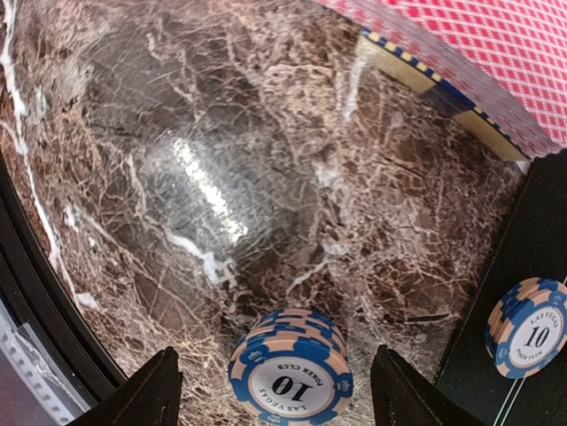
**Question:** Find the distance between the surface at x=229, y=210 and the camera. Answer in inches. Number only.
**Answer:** 4.2

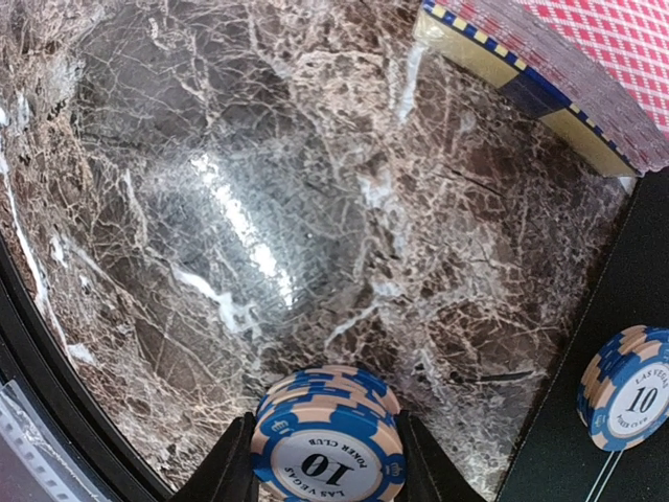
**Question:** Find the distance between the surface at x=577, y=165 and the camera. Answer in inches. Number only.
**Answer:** 3.1

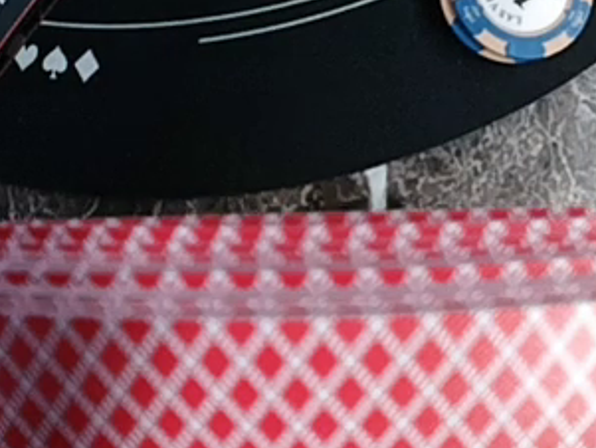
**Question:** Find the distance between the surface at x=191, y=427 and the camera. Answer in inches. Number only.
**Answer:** 2.0

